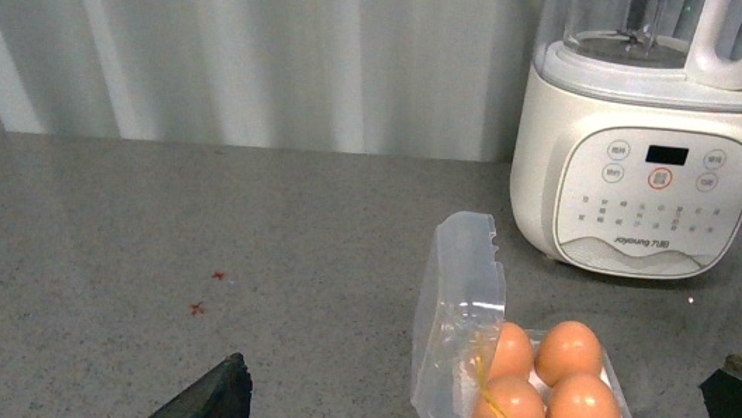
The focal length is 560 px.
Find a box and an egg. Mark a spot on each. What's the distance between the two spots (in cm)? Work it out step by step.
Box: at (461, 304), depth ~ 26.8 cm
Egg: at (583, 410), depth ~ 30.7 cm
Difference in the image plane ~ 9.3 cm
Depth difference = 30.7 - 26.8 = 3.9 cm
Straight-line distance = sqrt(difference in the image plane**2 + depth difference**2) = sqrt(9.3**2 + 3.9**2) = 10.1 cm
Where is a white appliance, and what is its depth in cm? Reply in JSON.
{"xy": [648, 116], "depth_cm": 41.8}
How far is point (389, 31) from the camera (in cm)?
64.2
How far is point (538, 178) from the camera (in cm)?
47.8
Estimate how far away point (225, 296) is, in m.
0.466
